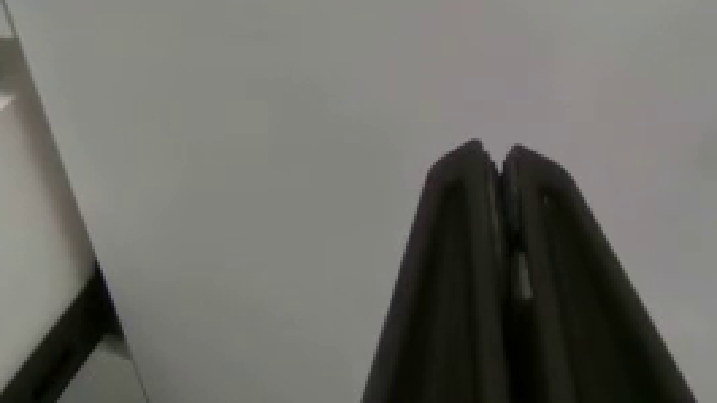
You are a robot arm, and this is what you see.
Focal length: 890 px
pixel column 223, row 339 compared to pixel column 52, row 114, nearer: pixel column 52, row 114
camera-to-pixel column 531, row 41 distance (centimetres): 32.0
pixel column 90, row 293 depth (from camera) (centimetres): 50.5
